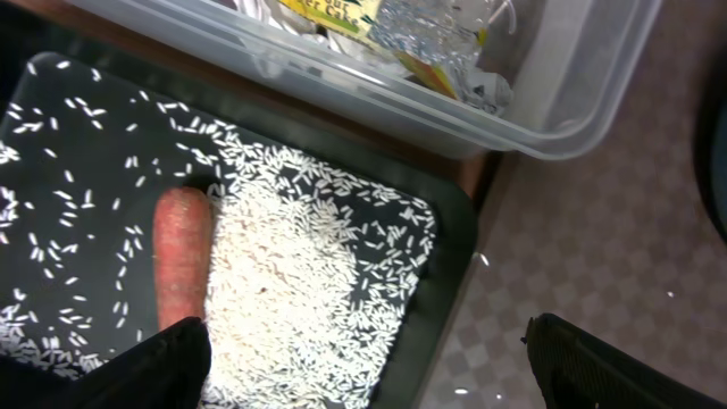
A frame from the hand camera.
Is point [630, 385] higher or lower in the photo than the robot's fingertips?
In the photo, point [630, 385] appears lower than the robot's fingertips.
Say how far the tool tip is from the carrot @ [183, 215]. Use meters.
Around 0.127m to the carrot @ [183, 215].
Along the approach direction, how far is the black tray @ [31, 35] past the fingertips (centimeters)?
About 14.9cm, forward only.
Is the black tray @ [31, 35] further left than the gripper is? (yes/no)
Yes.
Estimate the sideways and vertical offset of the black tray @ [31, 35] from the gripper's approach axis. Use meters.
The gripper should go 0.182m left and 0.067m up.
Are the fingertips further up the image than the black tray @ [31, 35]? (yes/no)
No.
